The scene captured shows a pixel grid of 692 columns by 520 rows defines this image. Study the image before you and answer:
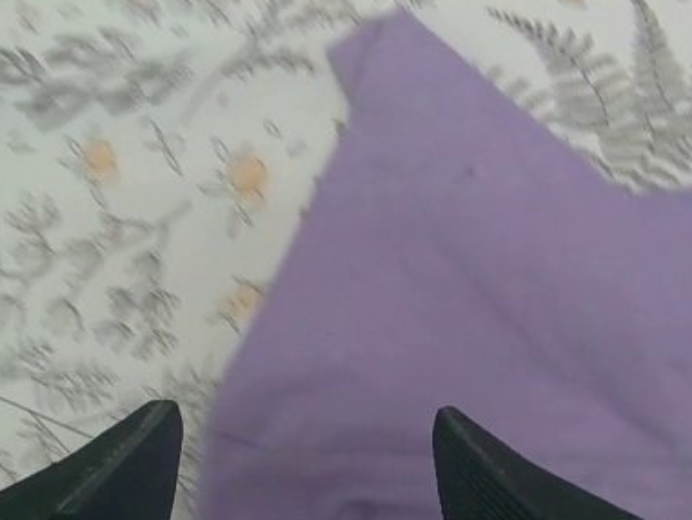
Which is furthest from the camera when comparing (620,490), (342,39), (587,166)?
(342,39)

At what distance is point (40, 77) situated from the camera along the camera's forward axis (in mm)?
276

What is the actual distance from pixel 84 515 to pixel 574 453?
0.165m

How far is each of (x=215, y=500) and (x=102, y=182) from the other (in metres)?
0.122

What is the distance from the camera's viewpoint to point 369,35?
0.257m

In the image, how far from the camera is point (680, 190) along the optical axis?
0.747ft

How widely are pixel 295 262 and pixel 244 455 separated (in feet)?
0.217

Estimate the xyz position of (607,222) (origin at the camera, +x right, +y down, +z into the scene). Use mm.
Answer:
(81, -11, 228)

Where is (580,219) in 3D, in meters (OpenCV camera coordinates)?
(0.073, -0.012, 0.230)

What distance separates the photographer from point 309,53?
0.259 metres

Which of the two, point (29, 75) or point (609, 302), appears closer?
point (609, 302)

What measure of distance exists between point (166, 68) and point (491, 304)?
0.146 metres

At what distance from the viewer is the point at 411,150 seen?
244mm

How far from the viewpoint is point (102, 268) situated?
0.828ft

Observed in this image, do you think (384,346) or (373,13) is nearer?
(384,346)

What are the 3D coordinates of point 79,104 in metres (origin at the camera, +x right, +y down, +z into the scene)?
(-0.101, -0.058, 0.270)

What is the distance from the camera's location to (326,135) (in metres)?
0.251

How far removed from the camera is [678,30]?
0.240 m

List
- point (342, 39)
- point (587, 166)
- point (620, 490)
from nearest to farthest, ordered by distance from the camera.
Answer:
point (620, 490) < point (587, 166) < point (342, 39)

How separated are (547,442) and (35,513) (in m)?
0.167

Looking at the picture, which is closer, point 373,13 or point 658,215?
point 658,215

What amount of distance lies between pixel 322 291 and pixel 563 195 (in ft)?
0.272

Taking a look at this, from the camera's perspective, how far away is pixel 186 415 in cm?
23.5
